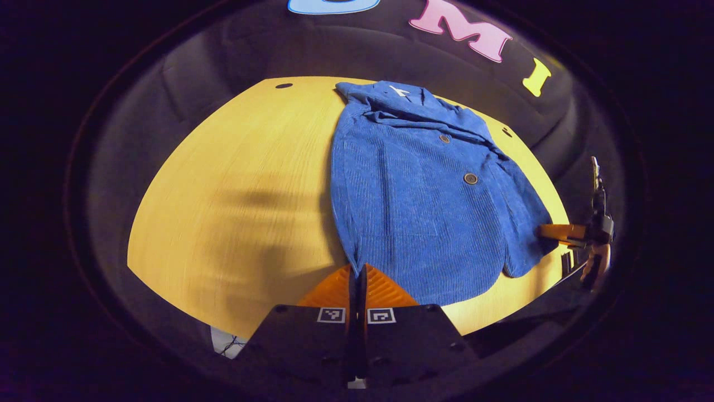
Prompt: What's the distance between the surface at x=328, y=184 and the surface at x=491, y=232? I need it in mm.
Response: 210 millimetres

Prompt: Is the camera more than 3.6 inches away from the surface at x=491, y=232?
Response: yes

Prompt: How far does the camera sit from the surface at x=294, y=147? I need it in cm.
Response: 22.6 centimetres

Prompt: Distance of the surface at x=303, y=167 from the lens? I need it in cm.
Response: 20.8 centimetres

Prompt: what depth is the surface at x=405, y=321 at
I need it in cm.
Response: 6.4 centimetres

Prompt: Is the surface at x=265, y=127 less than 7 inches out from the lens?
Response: no

